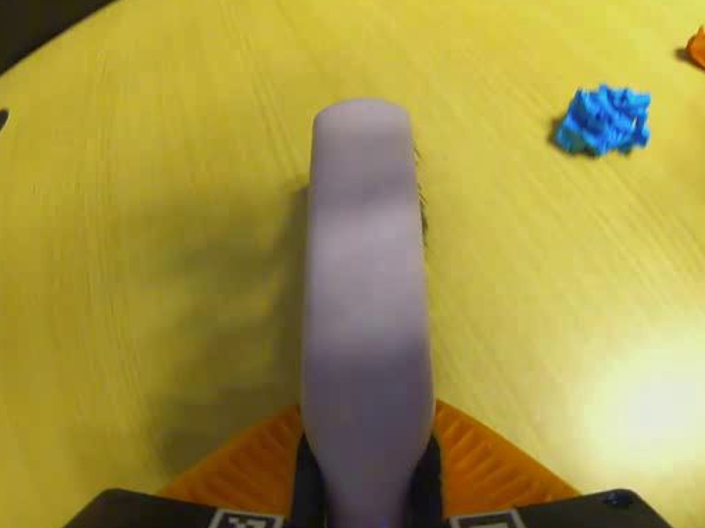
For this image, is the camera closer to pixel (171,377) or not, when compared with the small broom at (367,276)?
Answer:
no
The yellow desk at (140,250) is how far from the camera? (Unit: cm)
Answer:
~21.1 centimeters
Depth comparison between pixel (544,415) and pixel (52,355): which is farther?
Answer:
pixel (52,355)
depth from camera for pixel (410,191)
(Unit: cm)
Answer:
~13.3 centimeters
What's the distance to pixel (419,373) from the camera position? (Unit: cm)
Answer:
~11.4 centimeters
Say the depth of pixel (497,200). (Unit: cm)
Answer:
~18.1 centimeters
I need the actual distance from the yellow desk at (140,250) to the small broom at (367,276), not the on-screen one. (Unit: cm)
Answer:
~14.3 centimeters
